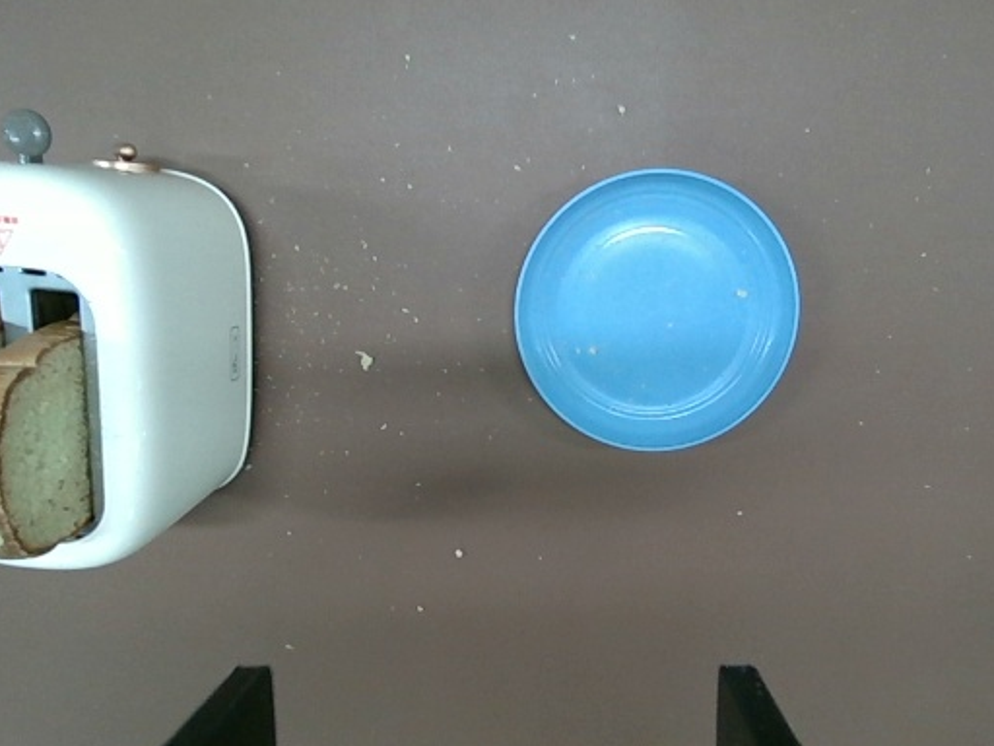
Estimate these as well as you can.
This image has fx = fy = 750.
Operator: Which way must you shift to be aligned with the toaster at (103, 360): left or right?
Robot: left
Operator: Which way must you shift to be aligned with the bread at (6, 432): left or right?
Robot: left
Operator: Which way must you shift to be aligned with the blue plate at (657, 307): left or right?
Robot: right
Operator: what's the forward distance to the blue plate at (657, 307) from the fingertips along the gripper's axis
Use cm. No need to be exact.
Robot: 39 cm
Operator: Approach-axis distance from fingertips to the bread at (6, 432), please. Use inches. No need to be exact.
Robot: 7 in
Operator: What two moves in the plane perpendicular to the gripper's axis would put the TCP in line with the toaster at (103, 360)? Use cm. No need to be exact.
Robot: left by 22 cm; up by 6 cm
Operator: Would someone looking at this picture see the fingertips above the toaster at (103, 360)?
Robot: no
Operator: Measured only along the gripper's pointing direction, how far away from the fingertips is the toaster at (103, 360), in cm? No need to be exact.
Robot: 23 cm
